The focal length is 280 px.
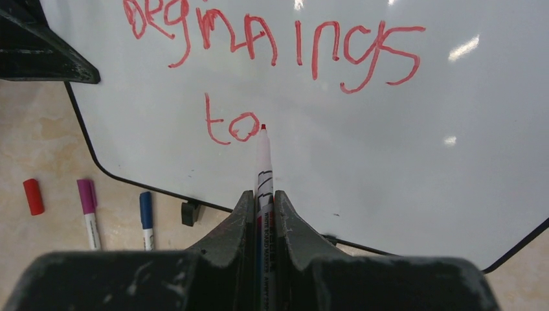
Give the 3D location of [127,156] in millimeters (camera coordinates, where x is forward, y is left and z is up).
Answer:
(287, 151, 1)

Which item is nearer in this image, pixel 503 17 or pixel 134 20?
pixel 503 17

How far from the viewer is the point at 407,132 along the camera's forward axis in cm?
19.8

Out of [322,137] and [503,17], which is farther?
[322,137]

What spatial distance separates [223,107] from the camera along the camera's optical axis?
0.223 metres

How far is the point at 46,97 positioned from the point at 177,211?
0.730 feet

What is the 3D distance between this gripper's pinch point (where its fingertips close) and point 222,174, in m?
0.129

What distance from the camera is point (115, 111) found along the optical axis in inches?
9.97

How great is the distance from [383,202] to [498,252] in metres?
0.112

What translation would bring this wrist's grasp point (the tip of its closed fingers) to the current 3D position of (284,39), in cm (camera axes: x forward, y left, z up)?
(3.1, -1.0, 9.6)

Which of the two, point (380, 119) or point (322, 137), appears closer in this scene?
point (380, 119)

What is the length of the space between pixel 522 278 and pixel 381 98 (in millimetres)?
286

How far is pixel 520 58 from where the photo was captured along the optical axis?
0.509ft

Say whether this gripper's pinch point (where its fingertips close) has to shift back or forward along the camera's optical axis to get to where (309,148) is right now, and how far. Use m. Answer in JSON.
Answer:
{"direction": "forward", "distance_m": 0.078}

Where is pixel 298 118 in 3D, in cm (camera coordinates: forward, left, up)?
(21.2, -1.8, 3.0)

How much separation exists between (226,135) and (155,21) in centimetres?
9.8

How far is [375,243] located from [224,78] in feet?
0.692

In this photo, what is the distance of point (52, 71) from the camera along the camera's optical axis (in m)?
0.229

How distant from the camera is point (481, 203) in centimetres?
21.8

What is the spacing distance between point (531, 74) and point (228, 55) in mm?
185

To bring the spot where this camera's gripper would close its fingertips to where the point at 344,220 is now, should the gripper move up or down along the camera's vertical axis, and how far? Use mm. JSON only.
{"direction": "down", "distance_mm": 40}

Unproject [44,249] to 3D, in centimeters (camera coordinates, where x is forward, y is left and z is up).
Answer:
(32.4, 27.0, -10.8)

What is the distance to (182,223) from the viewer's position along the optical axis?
30.3 centimetres

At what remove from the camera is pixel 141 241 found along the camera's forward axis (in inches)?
12.68

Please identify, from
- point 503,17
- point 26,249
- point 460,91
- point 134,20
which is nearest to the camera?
point 503,17

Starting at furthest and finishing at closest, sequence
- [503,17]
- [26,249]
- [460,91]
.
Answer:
[26,249] → [460,91] → [503,17]

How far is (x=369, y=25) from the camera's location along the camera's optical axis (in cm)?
16.3
